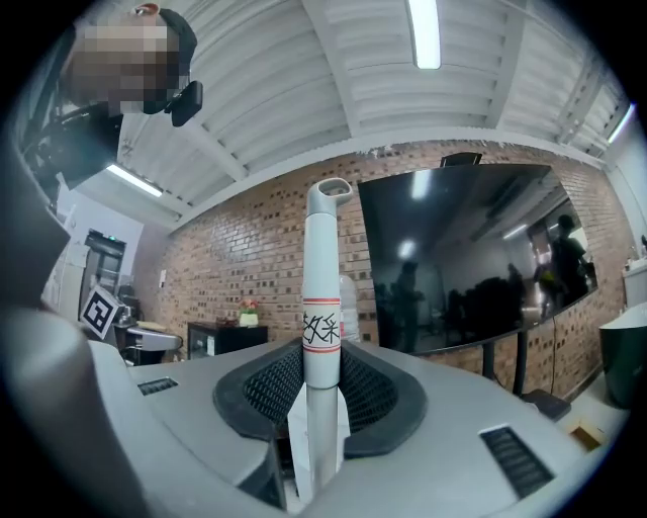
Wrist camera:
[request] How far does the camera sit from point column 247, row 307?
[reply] 40.0 inches
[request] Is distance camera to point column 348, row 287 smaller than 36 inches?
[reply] yes
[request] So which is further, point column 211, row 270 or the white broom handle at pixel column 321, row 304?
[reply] point column 211, row 270
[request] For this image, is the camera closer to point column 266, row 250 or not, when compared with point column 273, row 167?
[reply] yes
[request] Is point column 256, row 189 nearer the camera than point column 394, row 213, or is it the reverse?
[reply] point column 394, row 213
